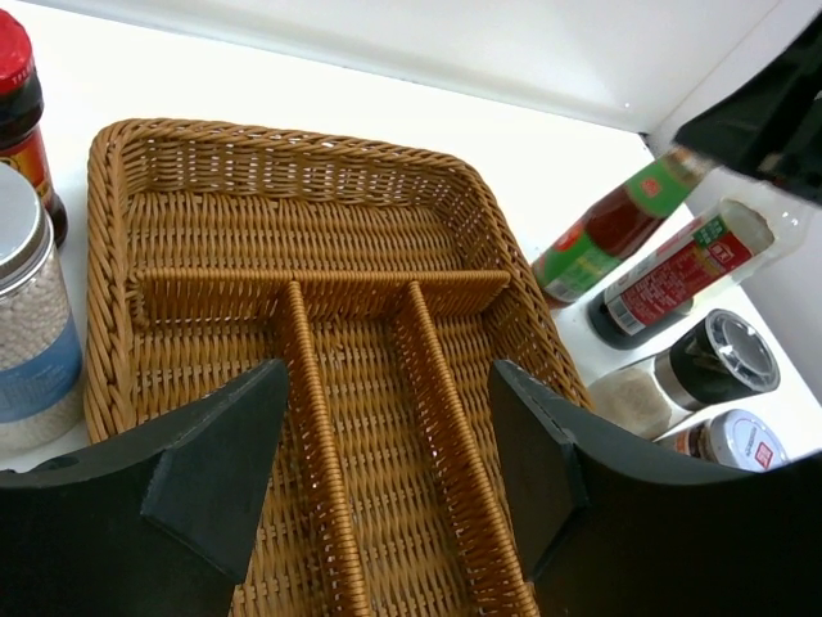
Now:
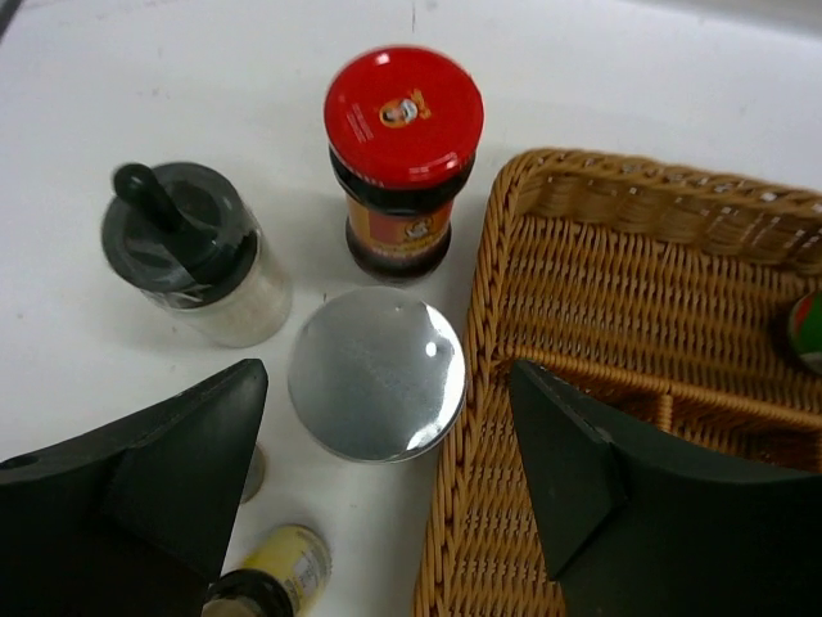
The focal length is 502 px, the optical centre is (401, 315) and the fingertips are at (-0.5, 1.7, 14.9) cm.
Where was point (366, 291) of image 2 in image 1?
out of view
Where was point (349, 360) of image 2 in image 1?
out of view
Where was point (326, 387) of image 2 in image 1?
out of view
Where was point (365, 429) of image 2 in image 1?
out of view
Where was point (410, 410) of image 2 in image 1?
out of view
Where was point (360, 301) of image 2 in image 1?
out of view
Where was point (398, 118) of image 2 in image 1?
out of view
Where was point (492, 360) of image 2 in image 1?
[127, 290]
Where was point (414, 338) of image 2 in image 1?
out of view
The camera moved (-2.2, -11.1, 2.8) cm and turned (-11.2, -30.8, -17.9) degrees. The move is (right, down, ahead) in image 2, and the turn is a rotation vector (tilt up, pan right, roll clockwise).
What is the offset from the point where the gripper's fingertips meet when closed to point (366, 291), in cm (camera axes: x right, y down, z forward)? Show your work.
Match in image 1: out of view, so can't triangulate
Depth by eye ≈ 16.9 cm
Right of the camera = (x − centre x) × depth / focal length = (366 − 401) × 16.9 / 502 = -1.2 cm
Down from the camera = (y − centre y) × depth / focal length = (291 − 315) × 16.9 / 502 = -0.8 cm
From the fingertips = (right, down, depth) − fingertips = (-1.2, -0.8, 16.9) − (-0.5, 1.7, 14.9) = (-0.7, -2.5, 2.0) cm
Between the fingers? no
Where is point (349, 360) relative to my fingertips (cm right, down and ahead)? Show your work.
Match in image 1: out of view, so can't triangulate
Depth by eye ≈ 16.3 cm
Right of the camera = (x − centre x) × depth / focal length = (349 − 401) × 16.3 / 502 = -1.7 cm
Down from the camera = (y − centre y) × depth / focal length = (360 − 315) × 16.3 / 502 = 1.5 cm
From the fingertips = (right, down, depth) − fingertips = (-1.7, 1.5, 16.3) − (-0.5, 1.7, 14.9) = (-1.2, -0.2, 1.4) cm
Between the fingers? maybe
